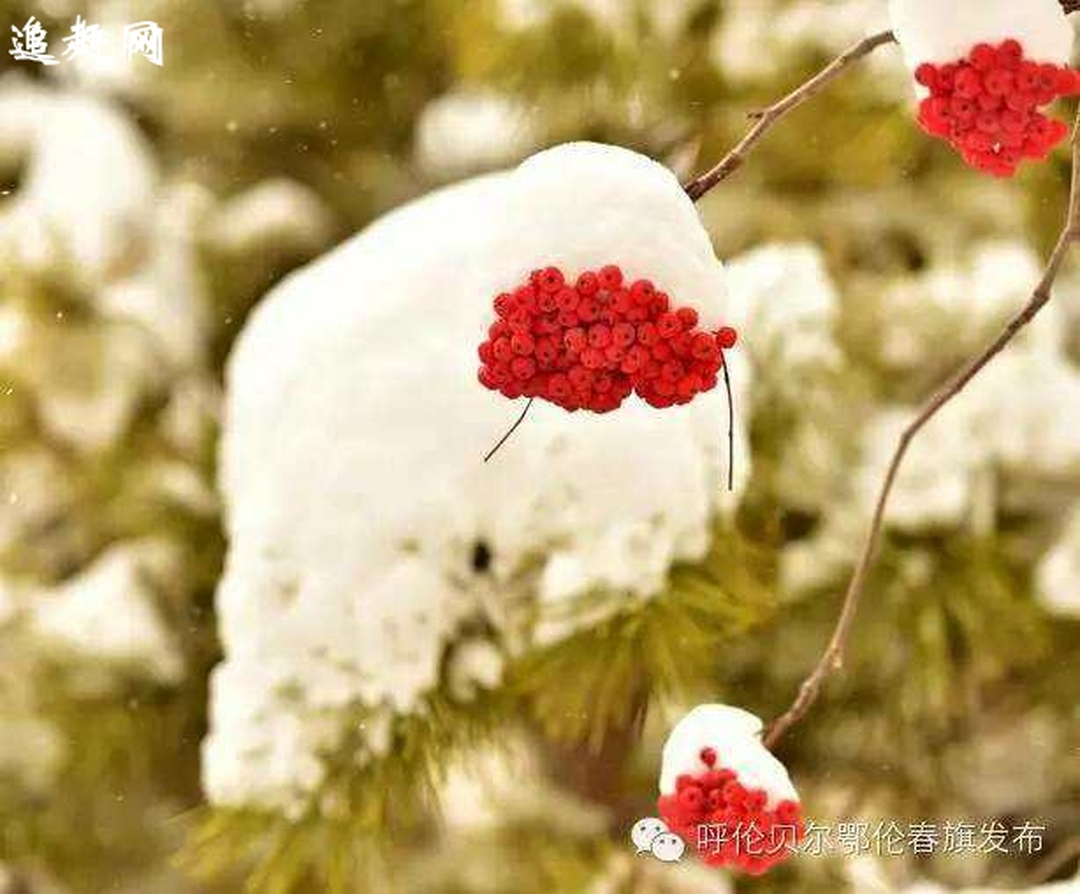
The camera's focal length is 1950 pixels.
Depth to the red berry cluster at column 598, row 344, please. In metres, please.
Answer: about 0.689 m
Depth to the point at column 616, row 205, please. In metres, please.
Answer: about 0.710 m
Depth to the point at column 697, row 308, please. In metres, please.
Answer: about 0.706 m
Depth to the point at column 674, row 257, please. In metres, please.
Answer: about 0.704 m
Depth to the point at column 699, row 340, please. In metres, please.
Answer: about 0.696 m
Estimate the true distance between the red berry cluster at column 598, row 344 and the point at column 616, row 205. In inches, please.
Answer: about 2.2 in
